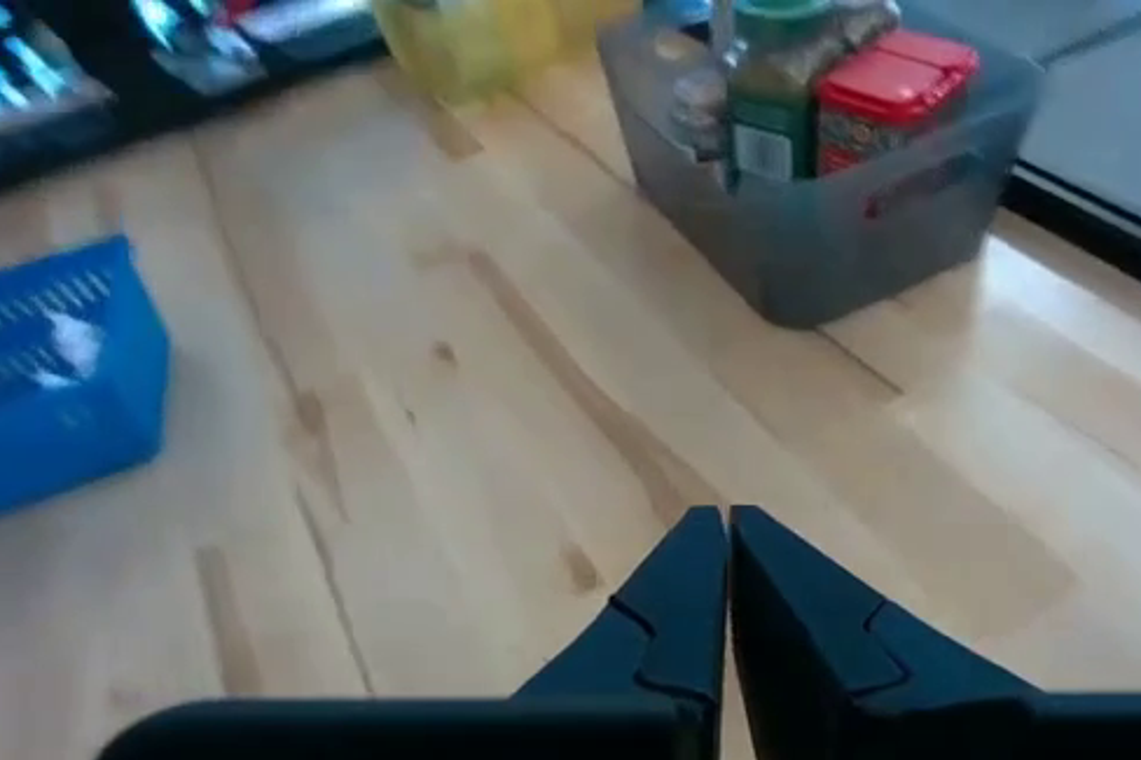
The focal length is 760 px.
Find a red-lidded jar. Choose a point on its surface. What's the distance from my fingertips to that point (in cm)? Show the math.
Where the fingertips would meet: pixel (741, 545), depth ≈ 10.9 cm
Red-lidded jar: pixel (891, 90), depth ≈ 31.1 cm
Ahead = object depth − fingertip depth = 31.1 − 10.9 = 20.2 cm
Right of the fingertips ≈ 8.1 cm
Down from the fingertips ≈ -15.2 cm
Total distance = √(ahead² + right² + down²) = √(20.2² + 8.1² + (-15.2)²) = 26.5 cm
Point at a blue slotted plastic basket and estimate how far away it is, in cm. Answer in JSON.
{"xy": [45, 424], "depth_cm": 30.5}
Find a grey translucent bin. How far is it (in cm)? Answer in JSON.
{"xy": [824, 244], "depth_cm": 30.7}
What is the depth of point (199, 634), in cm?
28.1
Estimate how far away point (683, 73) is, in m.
0.404
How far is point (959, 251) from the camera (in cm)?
35.4
